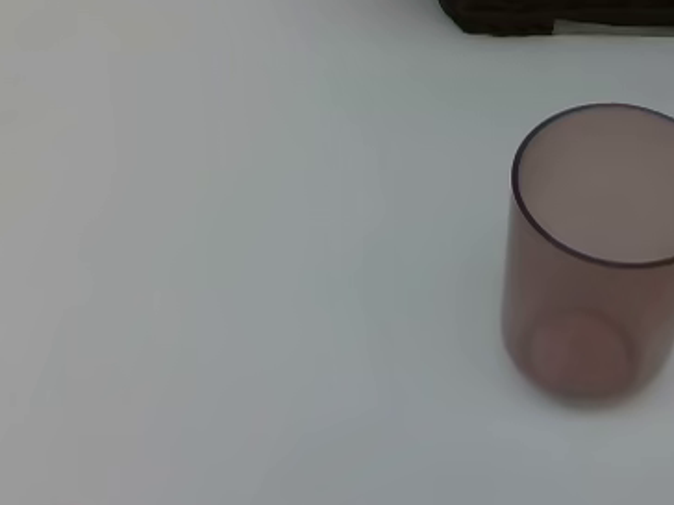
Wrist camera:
Q1. How much is the distance from the surface at (565,339) to the surface at (499,320)?
A1. Approximately 6.6 centimetres.

Q2. What's the camera depth reading for the surface at (465,21)?
A2. Around 51.9 centimetres.

Q3. Going by depth from the camera, is the surface at (260,36) the nearer one relative to the surface at (565,339)? (yes/no)
A3. no

Q4. Compare the depth of the surface at (245,206) and the surface at (106,428); which is closer to the camera?
A4. The surface at (106,428) sits closer.

Q5. What distance is the surface at (282,206) from the camera at?
A5. I'd say 46.8 centimetres.

Q6. Is the surface at (499,320) less than 100 centimetres out from the lens? (yes/no)
A6. yes

